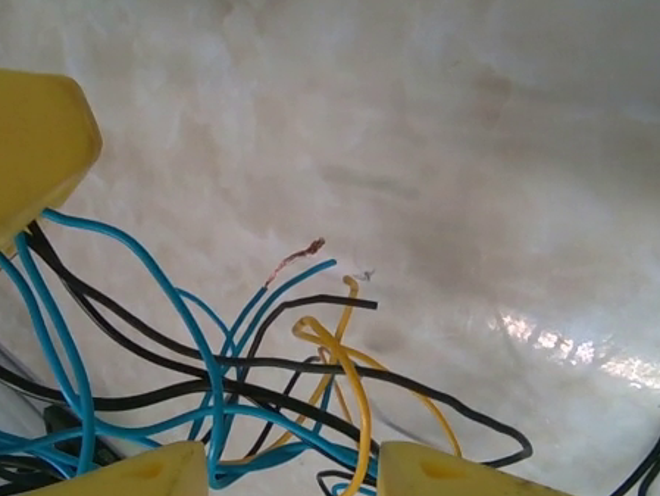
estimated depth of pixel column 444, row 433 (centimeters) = 18.8
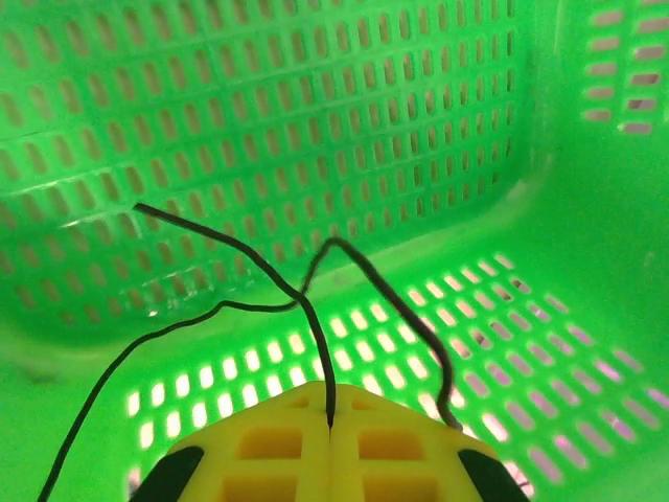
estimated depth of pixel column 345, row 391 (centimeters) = 8.5
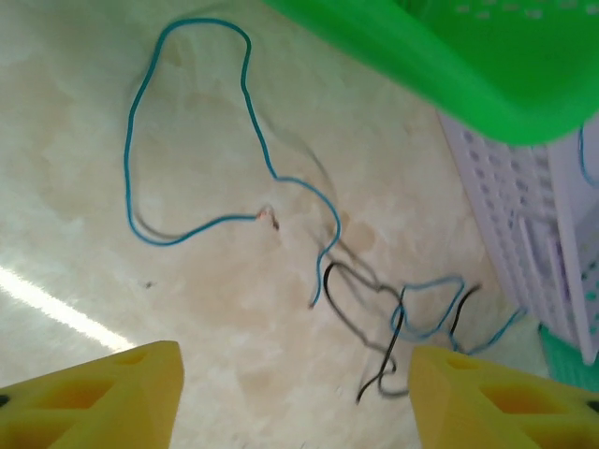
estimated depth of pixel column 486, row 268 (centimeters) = 32.6
